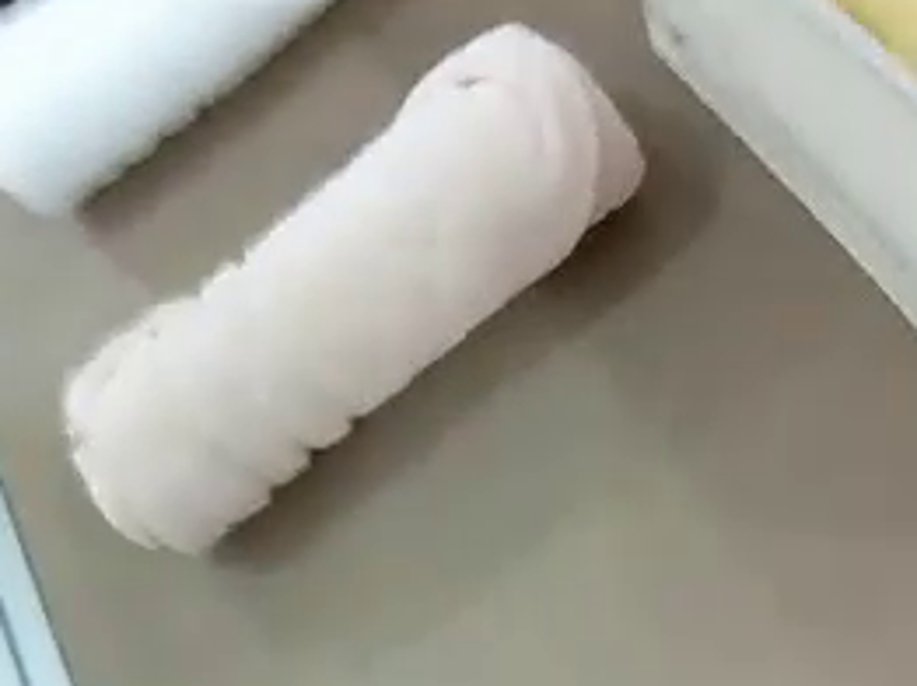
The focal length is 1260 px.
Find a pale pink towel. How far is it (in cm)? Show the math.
Pixel: (211, 400)
Endpoints: (96, 501), (592, 85)
Apparent size = sqrt((592 - 96)^2 + (501 - 85)^2) = 647 px
Actual size ≈ 21.2 cm
Distance = focal length * actual size / apparent size = 1260 * 21.2 / 647 = 41.3 cm
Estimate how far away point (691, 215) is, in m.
0.414
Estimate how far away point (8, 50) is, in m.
0.497
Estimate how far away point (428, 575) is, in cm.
41.8
